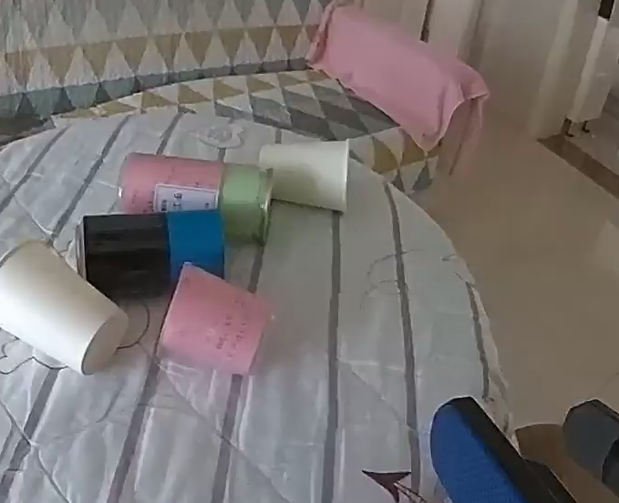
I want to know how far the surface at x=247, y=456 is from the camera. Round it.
Approximately 34cm.
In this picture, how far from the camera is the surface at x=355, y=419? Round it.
Approximately 38cm.
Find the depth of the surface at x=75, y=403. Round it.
Approximately 34cm.
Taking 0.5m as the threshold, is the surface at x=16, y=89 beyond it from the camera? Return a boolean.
True
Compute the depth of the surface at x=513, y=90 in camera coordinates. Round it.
Approximately 265cm.
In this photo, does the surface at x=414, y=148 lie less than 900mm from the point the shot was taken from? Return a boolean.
False
